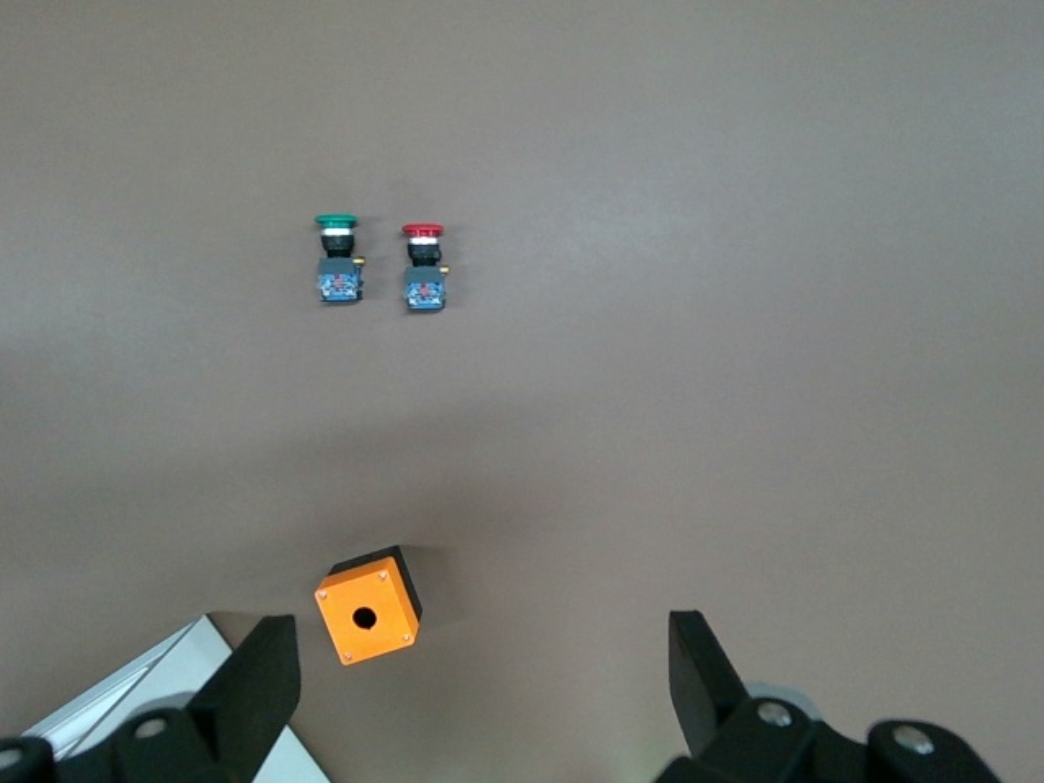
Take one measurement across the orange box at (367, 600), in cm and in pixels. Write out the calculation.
Actual span: about 9.3 cm
Edges: (354, 560), (385, 652)
Span in the image = sqrt((385 - 354)^2 + (652 - 560)^2) = 97 px
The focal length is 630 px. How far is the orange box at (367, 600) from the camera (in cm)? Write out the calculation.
Distance = focal length * actual span / span in the image = 630 * 9.3 / 97 = 60.4 cm
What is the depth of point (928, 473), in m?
0.643
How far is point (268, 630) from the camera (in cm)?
14.0
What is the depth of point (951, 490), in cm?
64.6
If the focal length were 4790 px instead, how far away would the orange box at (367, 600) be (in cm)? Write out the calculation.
Distance = focal length * actual span / span in the image = 4790 * 9.3 / 97 = 459.2 cm
